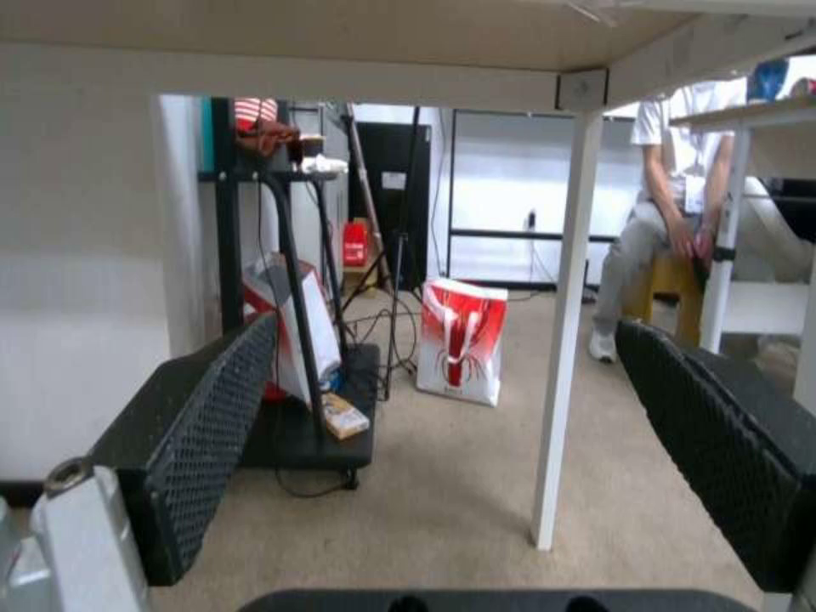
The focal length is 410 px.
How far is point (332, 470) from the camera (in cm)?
110.1
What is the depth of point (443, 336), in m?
1.45
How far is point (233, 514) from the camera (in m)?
0.95
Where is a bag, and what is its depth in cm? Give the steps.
Position in the image: (463, 315)
Endpoints: (421, 338), (499, 344)
Size in pixels = sqrt((499 - 421)**2 + (344 - 338)**2) = 78 px
Physical size ~ 27.4 cm
Depth = focal length * physical size / size in pixels = 410 * 27.4 / 78 = 144.0 cm
